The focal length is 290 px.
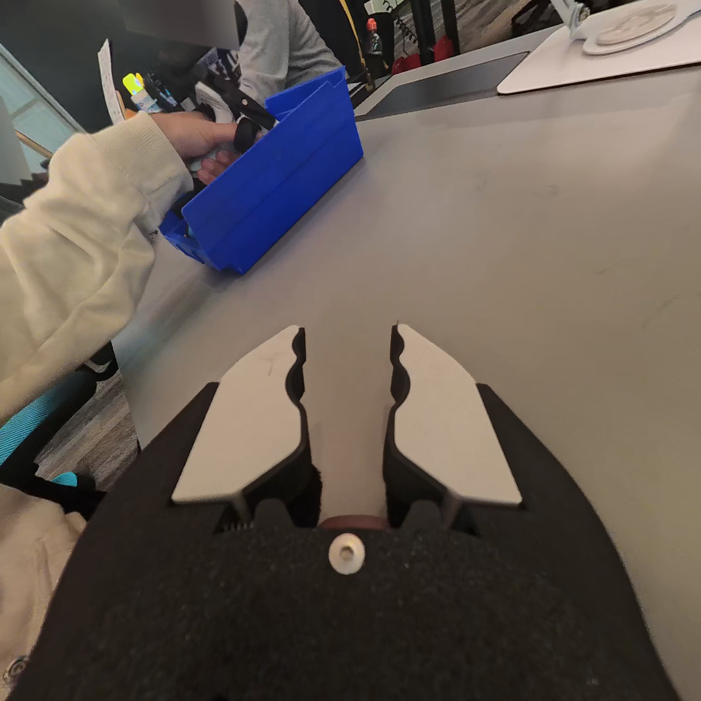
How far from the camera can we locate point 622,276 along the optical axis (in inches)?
7.00

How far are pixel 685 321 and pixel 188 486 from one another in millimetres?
229

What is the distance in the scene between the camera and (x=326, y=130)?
38.9 centimetres

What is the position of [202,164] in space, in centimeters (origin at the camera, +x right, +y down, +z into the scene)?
(-18.7, -23.5, 37.0)

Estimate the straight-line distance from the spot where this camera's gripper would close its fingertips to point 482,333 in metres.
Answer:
0.103

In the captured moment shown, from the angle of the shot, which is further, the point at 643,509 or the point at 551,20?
the point at 551,20

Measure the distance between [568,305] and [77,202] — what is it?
0.447 metres

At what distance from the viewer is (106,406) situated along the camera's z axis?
1.736m

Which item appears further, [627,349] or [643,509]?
[627,349]

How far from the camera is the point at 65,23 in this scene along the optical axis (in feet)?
7.659

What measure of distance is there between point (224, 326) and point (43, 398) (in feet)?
0.820

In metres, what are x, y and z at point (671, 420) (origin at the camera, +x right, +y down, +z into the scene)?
(0.144, 0.031, 0.132)

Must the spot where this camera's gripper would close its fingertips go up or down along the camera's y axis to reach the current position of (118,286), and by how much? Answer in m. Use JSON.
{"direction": "up", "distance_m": 0.062}

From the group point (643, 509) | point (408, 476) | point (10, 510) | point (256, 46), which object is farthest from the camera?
point (256, 46)

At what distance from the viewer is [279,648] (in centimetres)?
4.0

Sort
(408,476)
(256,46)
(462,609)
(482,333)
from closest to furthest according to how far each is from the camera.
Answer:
1. (462,609)
2. (408,476)
3. (482,333)
4. (256,46)

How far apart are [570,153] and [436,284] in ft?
0.566

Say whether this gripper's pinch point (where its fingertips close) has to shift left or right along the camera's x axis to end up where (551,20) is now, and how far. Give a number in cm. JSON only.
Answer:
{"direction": "right", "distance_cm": 134.9}

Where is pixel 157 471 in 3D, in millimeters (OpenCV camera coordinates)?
(-43, 27, 66)

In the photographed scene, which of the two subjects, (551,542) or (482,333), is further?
(482,333)

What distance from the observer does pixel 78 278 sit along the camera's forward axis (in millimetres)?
315

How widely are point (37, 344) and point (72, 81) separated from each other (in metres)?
3.730

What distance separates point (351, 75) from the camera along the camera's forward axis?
3.822ft

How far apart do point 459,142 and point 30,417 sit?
606mm

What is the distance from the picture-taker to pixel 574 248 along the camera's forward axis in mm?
203

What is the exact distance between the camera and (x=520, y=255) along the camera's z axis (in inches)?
8.62

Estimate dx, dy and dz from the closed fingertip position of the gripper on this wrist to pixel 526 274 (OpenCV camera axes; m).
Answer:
(0.125, -0.044, 0.064)
